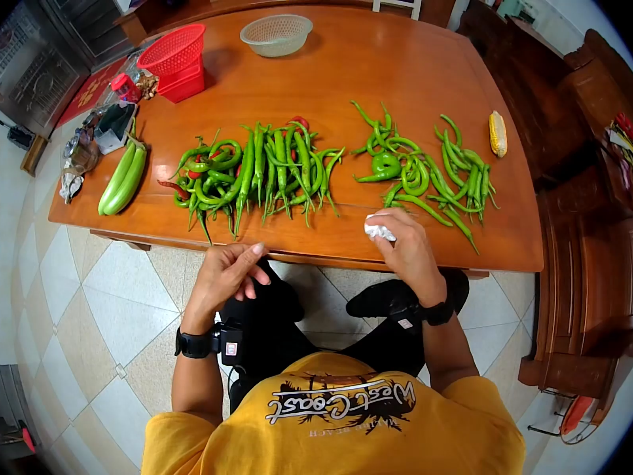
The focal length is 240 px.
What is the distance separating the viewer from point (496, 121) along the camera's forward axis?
1.363 feet

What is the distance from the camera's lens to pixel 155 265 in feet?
3.00

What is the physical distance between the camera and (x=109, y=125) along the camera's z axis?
39.0cm

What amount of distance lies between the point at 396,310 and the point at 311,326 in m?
0.60

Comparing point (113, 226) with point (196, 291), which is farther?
point (113, 226)

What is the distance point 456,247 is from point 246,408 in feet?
1.32

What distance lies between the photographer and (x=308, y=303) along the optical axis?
2.866 ft

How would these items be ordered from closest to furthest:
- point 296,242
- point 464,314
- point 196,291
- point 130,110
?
point 196,291 < point 296,242 < point 130,110 < point 464,314

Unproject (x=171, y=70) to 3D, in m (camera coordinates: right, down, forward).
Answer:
(-0.323, -0.381, 0.382)

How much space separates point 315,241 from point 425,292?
181 millimetres

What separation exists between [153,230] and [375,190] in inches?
16.28

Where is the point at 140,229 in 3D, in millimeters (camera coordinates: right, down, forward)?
(-344, -15, 388)

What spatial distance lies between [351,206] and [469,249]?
231mm

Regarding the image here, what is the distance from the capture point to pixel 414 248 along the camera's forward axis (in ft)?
0.96

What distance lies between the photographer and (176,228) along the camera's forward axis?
0.39 metres

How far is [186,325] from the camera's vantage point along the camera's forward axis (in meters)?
0.26

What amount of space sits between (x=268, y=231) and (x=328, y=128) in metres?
0.22

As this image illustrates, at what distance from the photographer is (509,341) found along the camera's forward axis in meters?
0.88

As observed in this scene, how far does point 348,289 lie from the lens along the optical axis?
0.90 metres

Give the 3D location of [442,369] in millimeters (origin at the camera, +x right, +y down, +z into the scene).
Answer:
(208, 215, 317)

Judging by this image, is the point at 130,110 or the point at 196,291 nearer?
the point at 196,291

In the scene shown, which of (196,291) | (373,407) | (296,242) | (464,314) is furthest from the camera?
(464,314)
